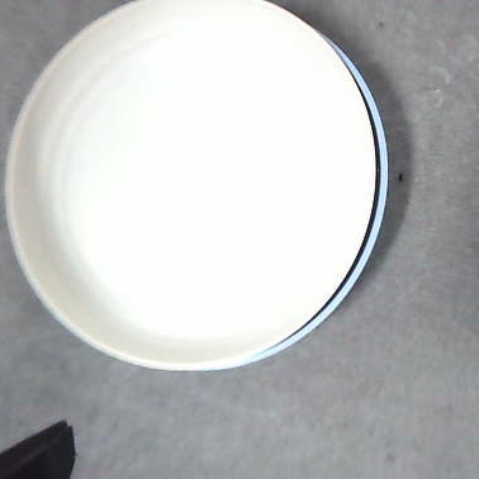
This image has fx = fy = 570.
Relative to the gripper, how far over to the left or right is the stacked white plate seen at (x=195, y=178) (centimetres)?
5.1 centimetres left.
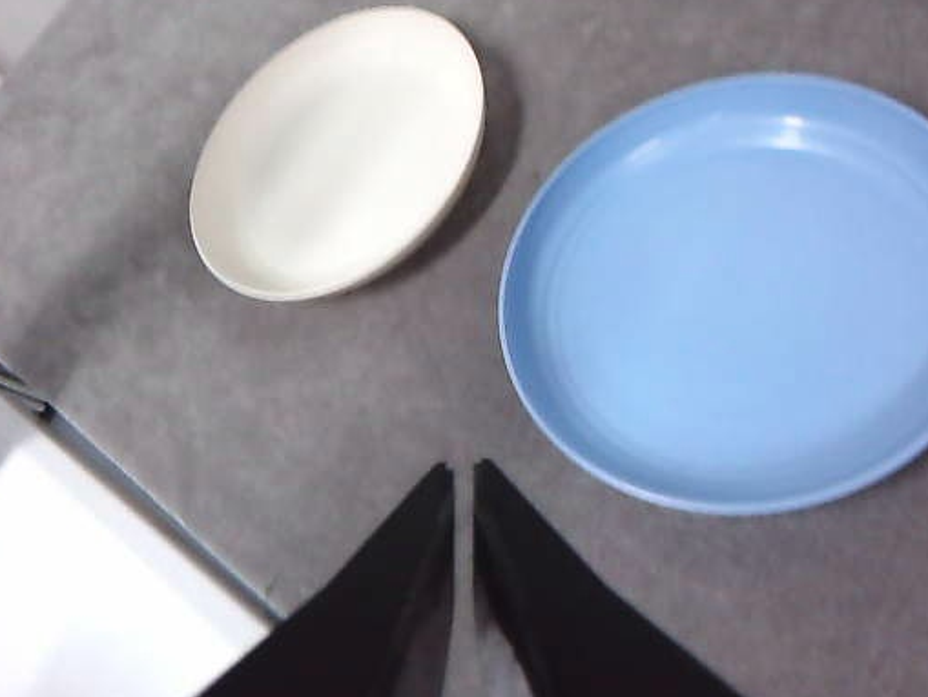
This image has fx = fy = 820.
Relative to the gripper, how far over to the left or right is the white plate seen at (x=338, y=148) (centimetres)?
7.5 centimetres left.
